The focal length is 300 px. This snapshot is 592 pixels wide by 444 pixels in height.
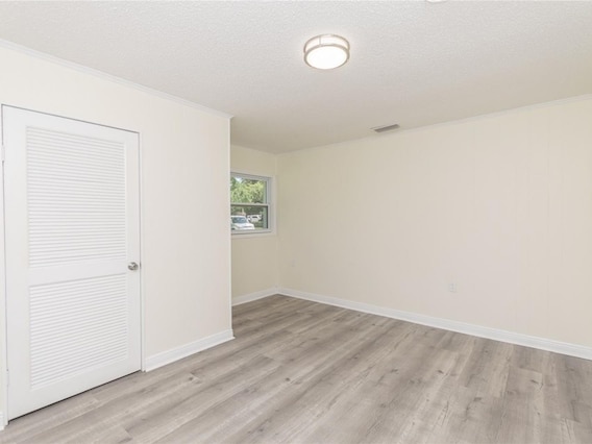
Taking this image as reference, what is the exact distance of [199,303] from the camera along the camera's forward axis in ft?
10.2

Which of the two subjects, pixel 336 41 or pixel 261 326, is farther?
pixel 261 326

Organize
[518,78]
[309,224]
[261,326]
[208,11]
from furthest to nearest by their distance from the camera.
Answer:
[309,224], [261,326], [518,78], [208,11]

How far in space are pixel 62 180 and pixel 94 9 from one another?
1.18 metres

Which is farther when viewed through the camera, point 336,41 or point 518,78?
point 518,78

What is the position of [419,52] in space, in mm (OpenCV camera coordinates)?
(843, -1153, 2056)

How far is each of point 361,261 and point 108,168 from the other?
10.8 feet

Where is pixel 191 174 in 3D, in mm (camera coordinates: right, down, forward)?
(-1033, -468, 3017)

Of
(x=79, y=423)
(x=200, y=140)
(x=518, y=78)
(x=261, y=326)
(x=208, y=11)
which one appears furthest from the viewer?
(x=261, y=326)

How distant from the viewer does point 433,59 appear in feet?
7.05

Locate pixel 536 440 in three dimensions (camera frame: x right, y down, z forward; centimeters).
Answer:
(144, 131, 180)

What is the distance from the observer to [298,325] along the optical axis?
379 cm

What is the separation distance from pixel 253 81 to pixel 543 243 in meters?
3.20

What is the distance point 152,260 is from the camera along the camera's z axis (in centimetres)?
273

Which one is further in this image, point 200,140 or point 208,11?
point 200,140

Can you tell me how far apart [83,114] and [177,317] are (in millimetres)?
1887

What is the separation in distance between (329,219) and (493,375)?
283 cm

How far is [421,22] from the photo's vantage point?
1.74m

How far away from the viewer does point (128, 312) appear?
2.59m

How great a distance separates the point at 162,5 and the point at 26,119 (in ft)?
4.19

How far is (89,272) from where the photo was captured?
2.36 meters

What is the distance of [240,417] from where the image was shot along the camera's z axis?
205 cm

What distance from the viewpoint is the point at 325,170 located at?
4779 mm
